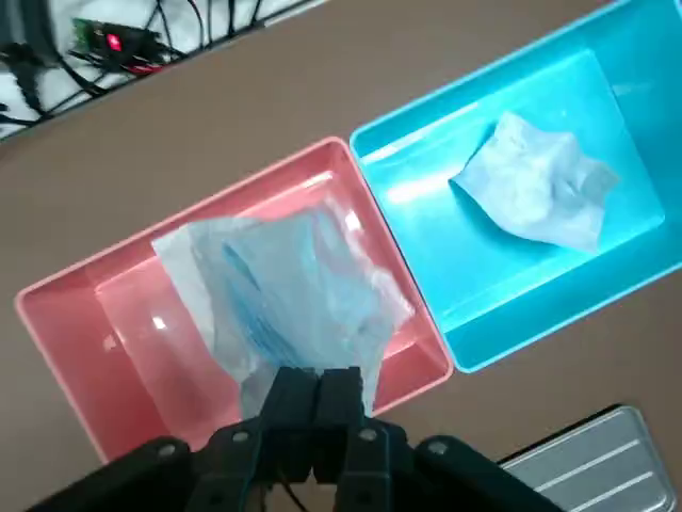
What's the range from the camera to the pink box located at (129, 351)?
45.9 cm

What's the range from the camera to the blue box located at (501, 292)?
47.0 cm

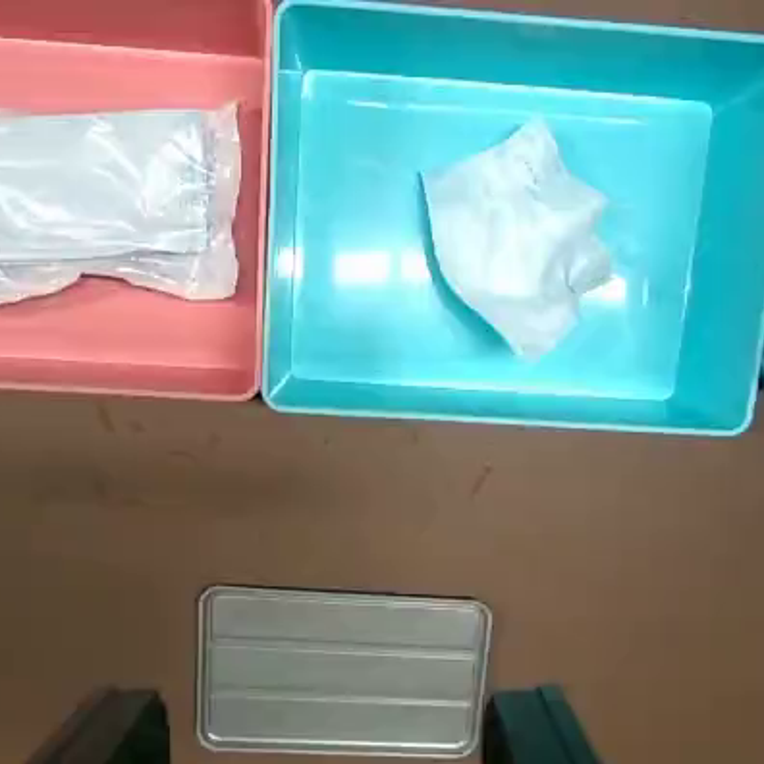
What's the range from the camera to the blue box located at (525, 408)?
53.2 cm

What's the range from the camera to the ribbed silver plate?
61.7 cm

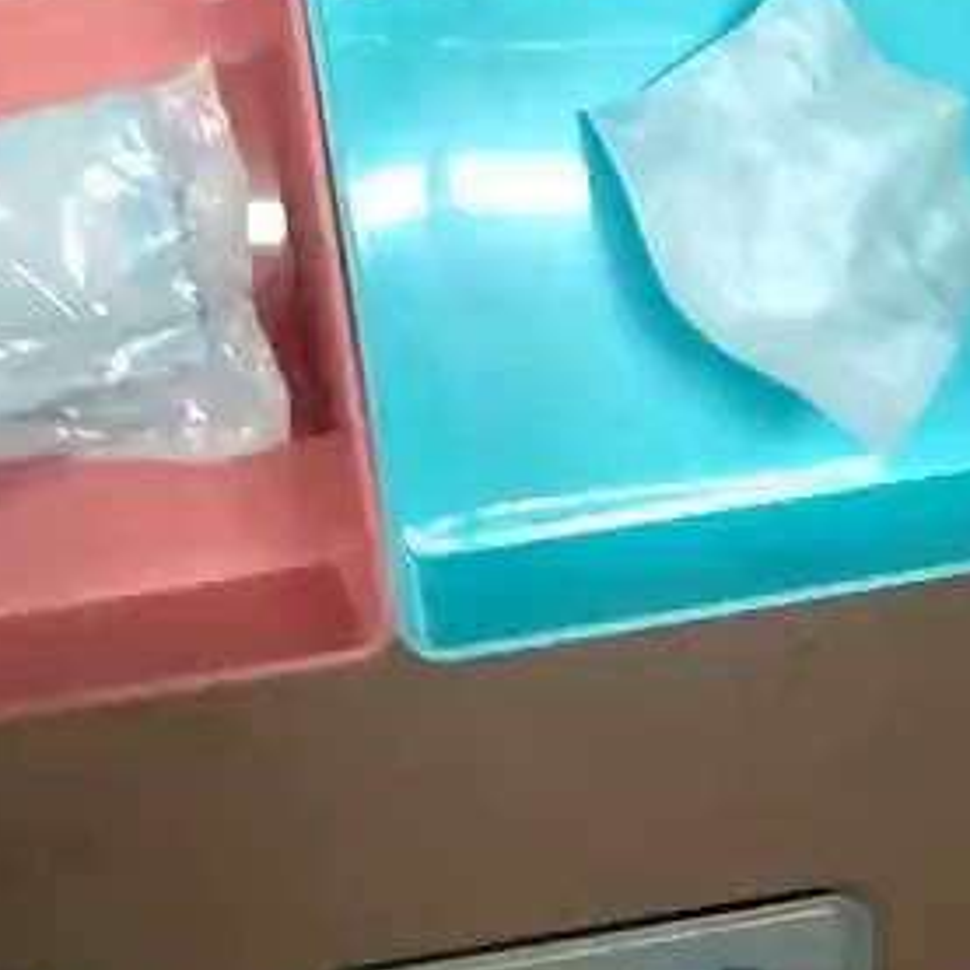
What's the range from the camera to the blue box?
47.2 cm

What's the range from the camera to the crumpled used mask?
49.9 cm

